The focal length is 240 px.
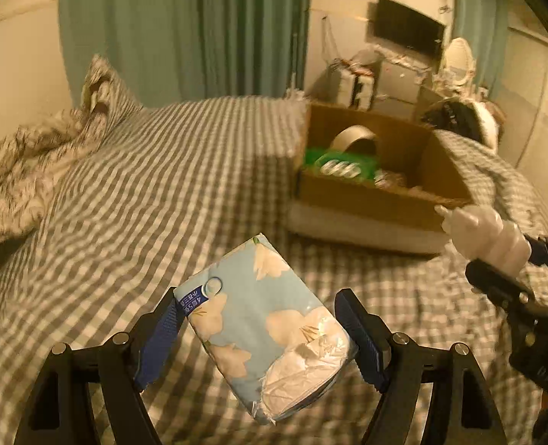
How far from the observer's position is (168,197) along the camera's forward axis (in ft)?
1.048

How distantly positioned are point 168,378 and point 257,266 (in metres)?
0.136

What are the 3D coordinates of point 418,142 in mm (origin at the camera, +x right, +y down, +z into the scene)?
(247, -137, 330)

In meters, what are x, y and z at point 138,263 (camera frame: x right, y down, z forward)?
(-0.148, 0.044, 0.224)

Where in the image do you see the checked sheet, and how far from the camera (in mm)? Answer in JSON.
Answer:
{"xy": [154, 182], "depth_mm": 334}

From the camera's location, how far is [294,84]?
192.5cm

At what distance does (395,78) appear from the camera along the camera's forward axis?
4.647ft

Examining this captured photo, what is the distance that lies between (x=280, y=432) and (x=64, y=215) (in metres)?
0.360

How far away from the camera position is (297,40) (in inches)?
64.04

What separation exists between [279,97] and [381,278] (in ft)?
7.105

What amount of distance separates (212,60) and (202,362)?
226.2 centimetres

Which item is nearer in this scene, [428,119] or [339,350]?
[339,350]

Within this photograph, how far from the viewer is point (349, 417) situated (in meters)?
0.150

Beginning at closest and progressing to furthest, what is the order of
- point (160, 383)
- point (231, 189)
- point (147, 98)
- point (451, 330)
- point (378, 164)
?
1. point (160, 383)
2. point (451, 330)
3. point (231, 189)
4. point (378, 164)
5. point (147, 98)

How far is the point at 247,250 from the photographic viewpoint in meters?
0.105

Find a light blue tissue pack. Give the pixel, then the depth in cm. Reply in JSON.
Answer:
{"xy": [265, 331], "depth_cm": 8.4}

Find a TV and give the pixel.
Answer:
(406,26)

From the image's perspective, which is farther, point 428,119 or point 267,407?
point 428,119

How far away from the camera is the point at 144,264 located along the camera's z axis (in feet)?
0.738

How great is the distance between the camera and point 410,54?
1482 mm
